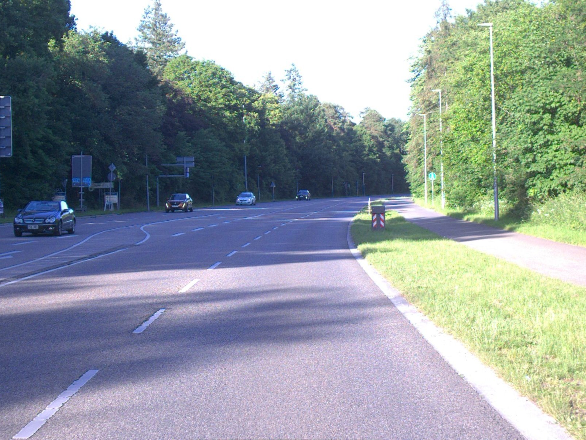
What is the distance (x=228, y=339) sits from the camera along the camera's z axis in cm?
1364

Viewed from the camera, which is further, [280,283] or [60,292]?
[280,283]

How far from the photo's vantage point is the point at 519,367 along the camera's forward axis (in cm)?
1116

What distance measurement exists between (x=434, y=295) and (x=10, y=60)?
199ft

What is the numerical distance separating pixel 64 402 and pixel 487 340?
203 inches

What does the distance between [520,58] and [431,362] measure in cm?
4402

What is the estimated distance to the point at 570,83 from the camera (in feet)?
127

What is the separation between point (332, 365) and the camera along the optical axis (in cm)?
1165

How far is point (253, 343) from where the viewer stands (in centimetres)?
1325

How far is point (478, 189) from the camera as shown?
69.1 metres

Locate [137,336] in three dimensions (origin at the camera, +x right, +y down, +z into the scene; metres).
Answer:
(-1.73, 1.29, 13.96)

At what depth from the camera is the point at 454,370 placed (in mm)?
11450

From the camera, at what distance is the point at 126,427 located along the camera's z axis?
8.50m

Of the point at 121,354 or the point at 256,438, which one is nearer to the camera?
the point at 256,438

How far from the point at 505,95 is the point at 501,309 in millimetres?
38011

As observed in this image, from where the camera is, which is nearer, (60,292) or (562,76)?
(60,292)

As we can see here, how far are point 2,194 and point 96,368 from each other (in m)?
69.8

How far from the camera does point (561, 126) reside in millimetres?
48066

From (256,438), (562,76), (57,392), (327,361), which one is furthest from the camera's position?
(562,76)

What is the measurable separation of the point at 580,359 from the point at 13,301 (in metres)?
9.29

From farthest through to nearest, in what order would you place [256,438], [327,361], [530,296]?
[530,296] → [327,361] → [256,438]

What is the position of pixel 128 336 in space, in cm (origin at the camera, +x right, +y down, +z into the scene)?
(-183, 129, 1392)

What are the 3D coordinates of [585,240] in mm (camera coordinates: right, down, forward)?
(7900, 550, 34016)
